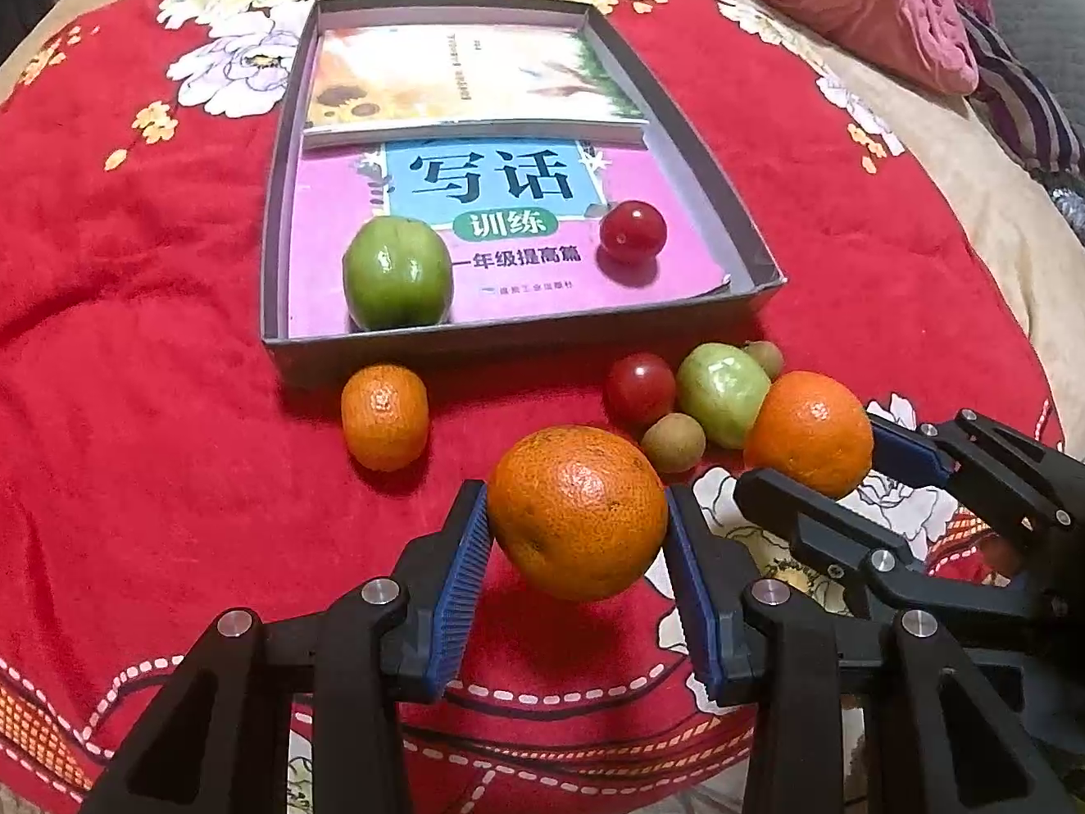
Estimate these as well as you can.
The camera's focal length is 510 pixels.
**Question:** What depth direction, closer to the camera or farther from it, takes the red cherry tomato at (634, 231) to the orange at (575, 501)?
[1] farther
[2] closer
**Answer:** [2]

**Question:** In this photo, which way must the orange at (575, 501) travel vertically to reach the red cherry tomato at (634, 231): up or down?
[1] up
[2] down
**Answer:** [1]

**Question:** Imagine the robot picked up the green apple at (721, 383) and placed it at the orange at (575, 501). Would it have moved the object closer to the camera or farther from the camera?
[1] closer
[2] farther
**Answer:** [1]

